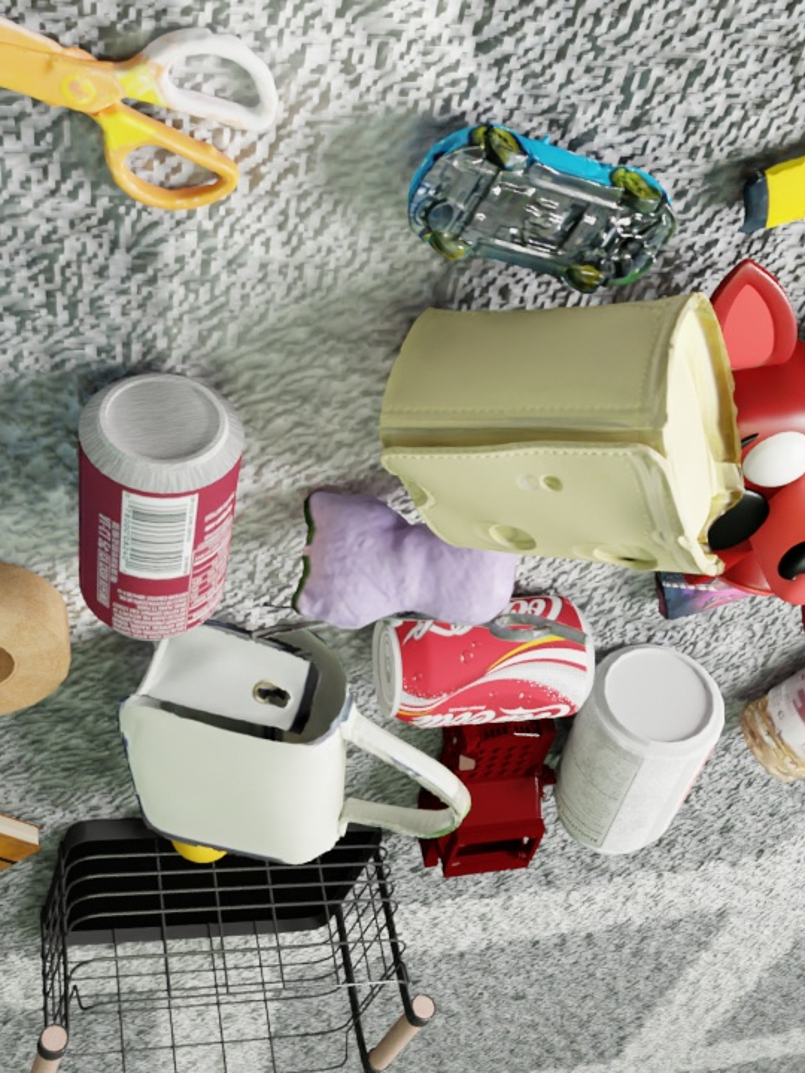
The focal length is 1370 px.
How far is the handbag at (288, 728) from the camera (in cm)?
70.8
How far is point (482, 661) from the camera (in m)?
0.677
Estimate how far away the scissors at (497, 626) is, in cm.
64.0
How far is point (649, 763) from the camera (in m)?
0.776
